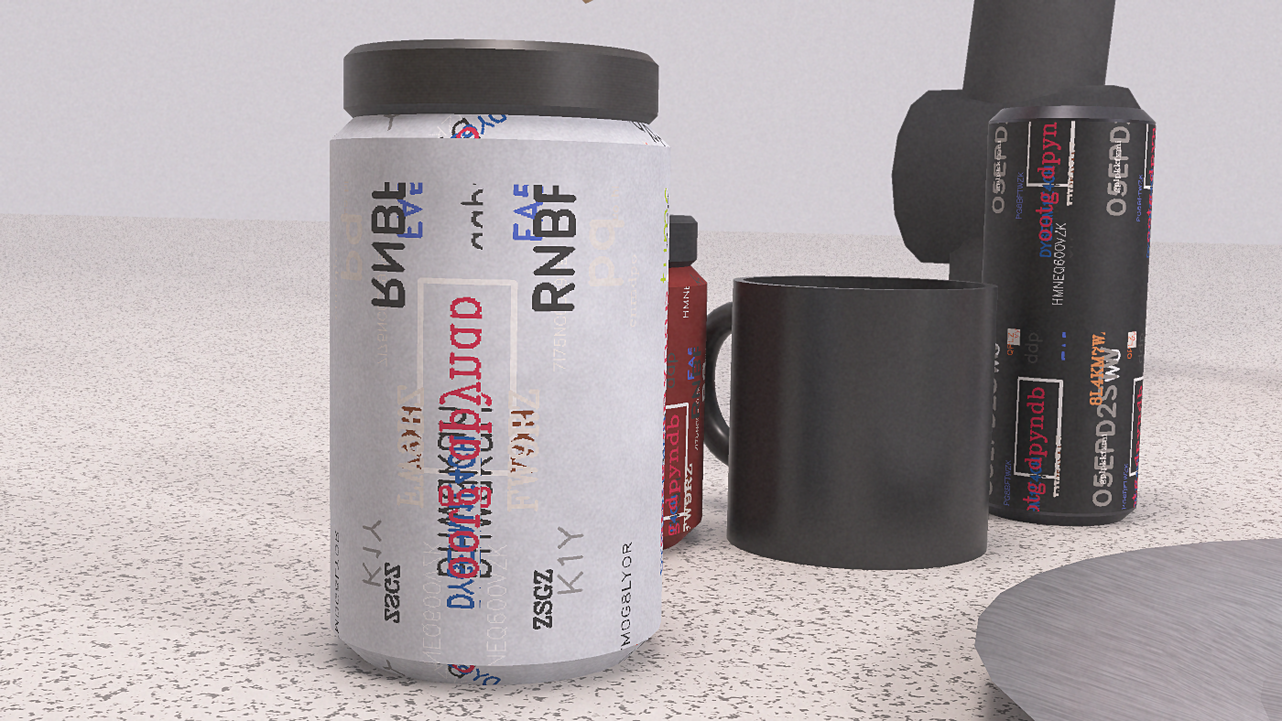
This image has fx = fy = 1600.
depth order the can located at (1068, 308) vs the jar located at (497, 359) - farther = can
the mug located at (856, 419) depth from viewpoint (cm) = 44
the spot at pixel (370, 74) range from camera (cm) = 33
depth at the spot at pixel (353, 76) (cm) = 34
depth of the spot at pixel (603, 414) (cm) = 33
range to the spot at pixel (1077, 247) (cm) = 50
